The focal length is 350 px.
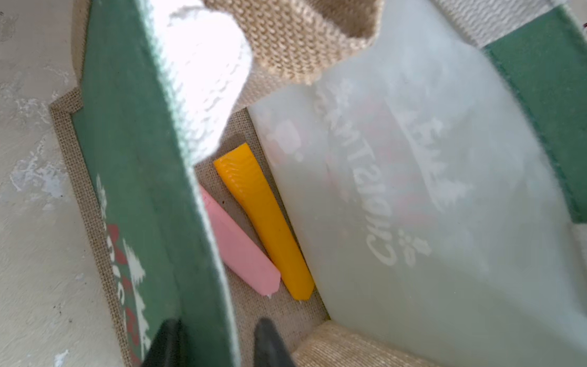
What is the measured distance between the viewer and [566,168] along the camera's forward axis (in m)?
0.16

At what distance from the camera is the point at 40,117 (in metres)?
0.23

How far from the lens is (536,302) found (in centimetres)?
17.9

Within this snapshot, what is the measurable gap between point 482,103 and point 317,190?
135 mm

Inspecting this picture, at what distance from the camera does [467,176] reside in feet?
0.61

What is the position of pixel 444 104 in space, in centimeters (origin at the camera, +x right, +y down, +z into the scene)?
(6.9, -3.6, 18.1)

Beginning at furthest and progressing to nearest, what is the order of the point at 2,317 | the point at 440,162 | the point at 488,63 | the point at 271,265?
the point at 271,265 > the point at 2,317 > the point at 440,162 > the point at 488,63

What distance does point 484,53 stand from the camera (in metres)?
0.16

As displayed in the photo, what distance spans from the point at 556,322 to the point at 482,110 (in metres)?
0.08

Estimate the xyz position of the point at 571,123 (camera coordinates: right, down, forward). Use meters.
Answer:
(0.099, -0.022, 0.152)

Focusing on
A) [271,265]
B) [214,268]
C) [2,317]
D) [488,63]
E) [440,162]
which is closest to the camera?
[214,268]

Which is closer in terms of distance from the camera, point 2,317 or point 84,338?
point 2,317

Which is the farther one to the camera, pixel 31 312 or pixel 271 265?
pixel 271 265

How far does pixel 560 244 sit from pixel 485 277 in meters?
0.04

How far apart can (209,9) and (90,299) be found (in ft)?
0.79

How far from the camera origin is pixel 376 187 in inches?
9.04

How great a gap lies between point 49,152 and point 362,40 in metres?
0.25

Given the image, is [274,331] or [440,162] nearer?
[274,331]

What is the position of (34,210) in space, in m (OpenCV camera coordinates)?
(-0.187, 0.020, 0.229)

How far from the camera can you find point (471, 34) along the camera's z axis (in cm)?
15.7

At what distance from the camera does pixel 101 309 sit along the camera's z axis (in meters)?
0.25

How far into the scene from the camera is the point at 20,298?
0.22 metres
